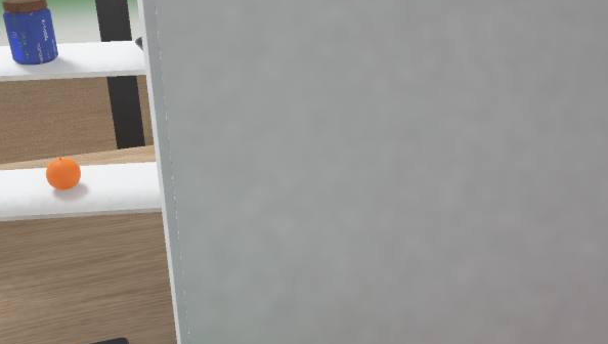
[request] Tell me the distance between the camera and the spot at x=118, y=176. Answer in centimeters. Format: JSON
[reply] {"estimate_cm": 104.5}
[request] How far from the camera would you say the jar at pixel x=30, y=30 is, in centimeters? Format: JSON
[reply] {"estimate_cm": 82.3}
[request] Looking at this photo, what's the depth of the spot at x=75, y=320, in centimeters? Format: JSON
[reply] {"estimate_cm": 70.8}
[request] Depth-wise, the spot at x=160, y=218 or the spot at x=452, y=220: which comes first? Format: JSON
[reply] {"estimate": "spot at x=452, y=220"}
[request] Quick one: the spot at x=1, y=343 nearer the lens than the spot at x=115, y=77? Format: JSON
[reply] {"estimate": true}
